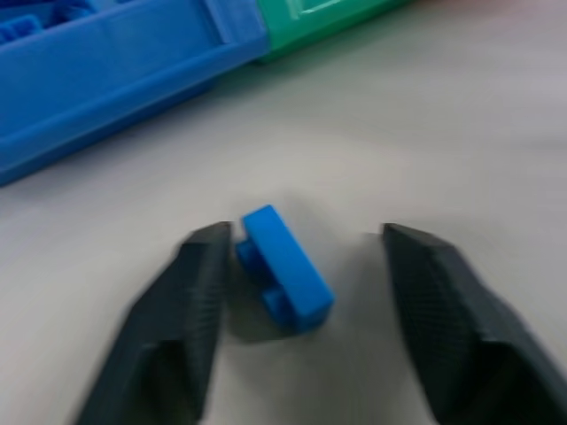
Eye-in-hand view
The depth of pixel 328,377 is 0.084 m.
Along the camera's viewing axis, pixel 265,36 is 0.121 m out.
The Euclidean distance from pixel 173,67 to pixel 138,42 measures 0.012 m.
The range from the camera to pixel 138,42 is 0.104 m.
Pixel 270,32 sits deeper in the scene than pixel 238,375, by 0.038 m.
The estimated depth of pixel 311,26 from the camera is 0.132 m.
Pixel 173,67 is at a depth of 0.111 m.
